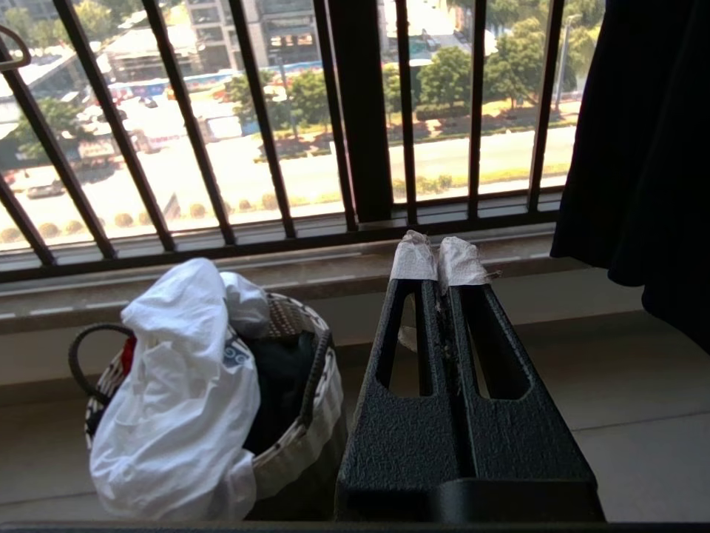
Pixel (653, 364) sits 96.4cm from the camera.
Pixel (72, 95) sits 84.3cm from the camera.
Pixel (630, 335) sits 102.5cm from the camera.
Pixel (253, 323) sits 80.6cm from the camera.
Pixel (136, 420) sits 63.4cm from the camera.
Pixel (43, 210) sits 100.1cm from the camera.
